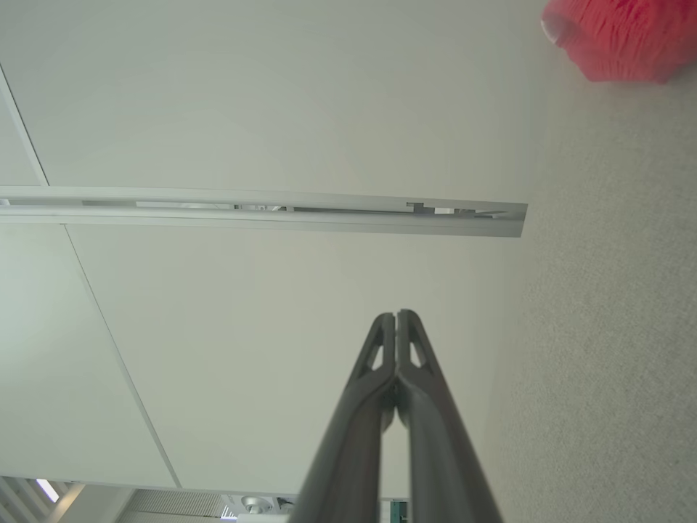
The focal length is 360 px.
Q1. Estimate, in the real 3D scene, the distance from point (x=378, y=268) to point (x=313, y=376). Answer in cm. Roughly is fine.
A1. 35 cm

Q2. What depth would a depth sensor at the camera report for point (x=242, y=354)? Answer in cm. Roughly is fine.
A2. 92 cm

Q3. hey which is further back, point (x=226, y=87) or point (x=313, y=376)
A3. Point (x=313, y=376)

